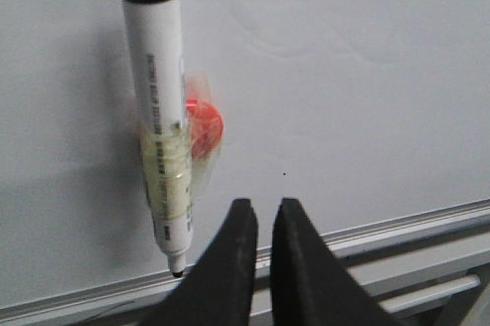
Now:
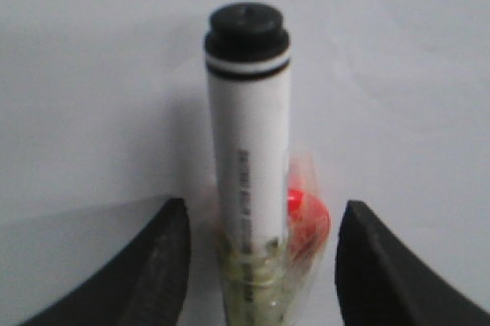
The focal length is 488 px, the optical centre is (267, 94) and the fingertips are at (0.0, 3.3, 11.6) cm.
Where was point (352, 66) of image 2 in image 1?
[229, 5]
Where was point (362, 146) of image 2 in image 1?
[241, 65]
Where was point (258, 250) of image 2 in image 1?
[166, 131]
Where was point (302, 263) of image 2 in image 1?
[203, 154]
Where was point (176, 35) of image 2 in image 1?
out of view
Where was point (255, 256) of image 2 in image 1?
[164, 136]
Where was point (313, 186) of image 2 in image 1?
[208, 96]
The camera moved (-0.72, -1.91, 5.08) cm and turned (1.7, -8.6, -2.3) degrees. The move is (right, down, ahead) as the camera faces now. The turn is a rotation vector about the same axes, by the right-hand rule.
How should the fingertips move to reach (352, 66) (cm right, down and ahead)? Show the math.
Match in image 1: (229, 5)
Lens distortion: small
Without the rotation = (229, 5) rotated by (-1.7, 8.6, 2.3) degrees = (306, 20)
Disparity in x = 306 − 352 = -46 px
Pixels from centre = 306 − 267 = 39 px
Depth = (focal length × move right − pixels from centre × move ahead) / disparity = (488 × (-0.72) − 39 × 5.08) / (-46) = (-351.36 − 198.12) / (-46) = -549.48 / (-46) = 11.9 cm
Right of the camera = (x − centre x) × depth / focal length = (352 − 267) × 11.9 / 488 = 2.1 cm
Down from the camera = (y − centre y) × depth / focal length = (66 − 94) × 11.9 / 488 = -0.7 cm
Offset = (right, down, depth) − fingertips = (2.1, -0.7, 11.9) − (0.0, 3.3, 11.6) = (2.1, -4.0, 0.3) cm
Is that point where the fingertips would close? no
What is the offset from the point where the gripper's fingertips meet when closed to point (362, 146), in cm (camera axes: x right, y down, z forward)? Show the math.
Match in image 1: (241, 65)
Lens distortion: small
Without the rotation = (241, 65) rotated by (-1.7, 8.6, 2.3) degrees = (315, 80)
Disparity in y = 80 − 146 = -66 px
Pixels from centre = 80 − 94 = -14 px
Depth = (focal length × move down − pixels from centre × move ahead) / disparity = (488 × (-1.91) − (-14) × 5.08) / (-66) = (-932.08 − (-71.12)) / (-66) = -860.96 / (-66) = 13.0 cm
Right of the camera = (x − centre x) × depth / focal length = (362 − 267) × 13.0 / 488 = 2.5 cm
Down from the camera = (y − centre y) × depth / focal length = (146 − 94) × 13.0 / 488 = 1.4 cm
Offset = (right, down, depth) − fingertips = (2.5, 1.4, 13.0) − (0.0, 3.3, 11.6) = (2.5, -1.9, 1.4) cm
Is that point where the fingertips would close? no
